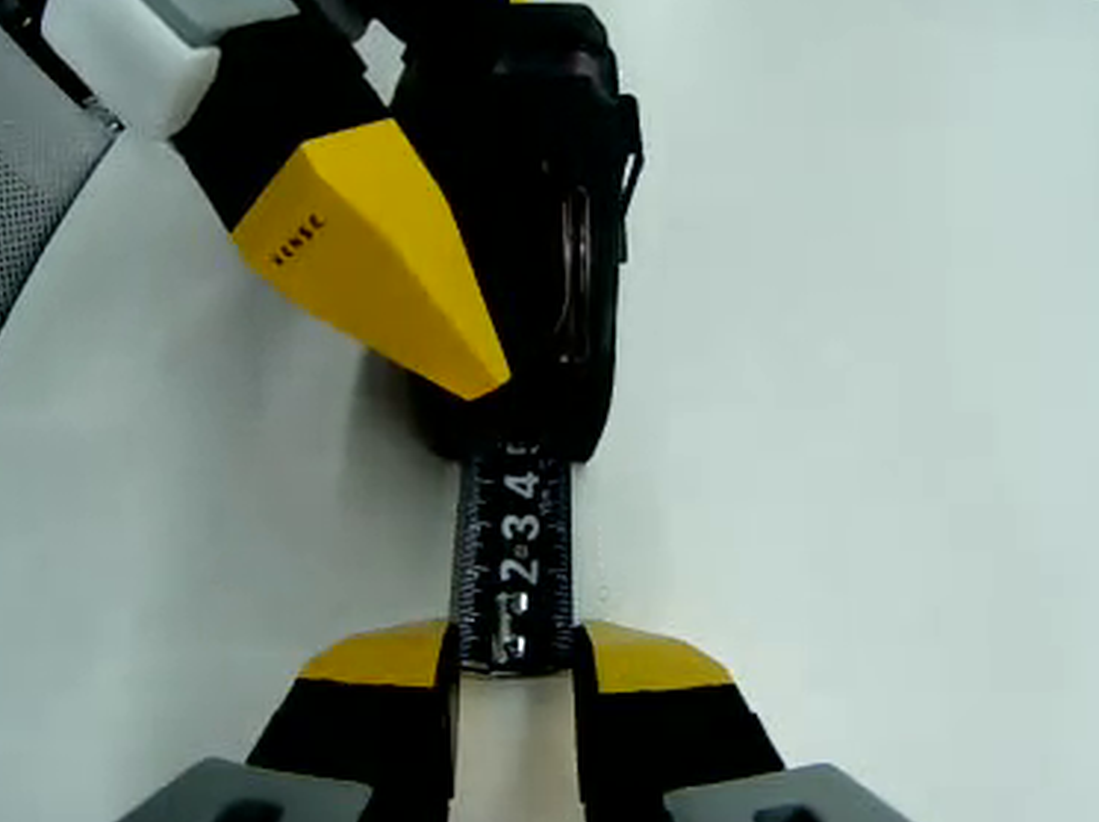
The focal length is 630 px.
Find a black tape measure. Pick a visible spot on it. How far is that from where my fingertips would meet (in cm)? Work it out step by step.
Where the fingertips would meet: pixel (514, 619), depth ≈ 12.5 cm
Black tape measure: pixel (517, 490), depth ≈ 12.3 cm
Ahead = object depth − fingertip depth = 12.3 − 12.5 = -0.2 cm
Right of the fingertips ≈ 0.0 cm
Down from the fingertips ≈ -3.0 cm
Total distance = √(ahead² + right² + down²) = √((-0.2)² + 0.0² + (-3.0)²) = 3.0 cm
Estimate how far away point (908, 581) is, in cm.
11.7
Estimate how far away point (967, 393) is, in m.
0.14
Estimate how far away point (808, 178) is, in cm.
19.5
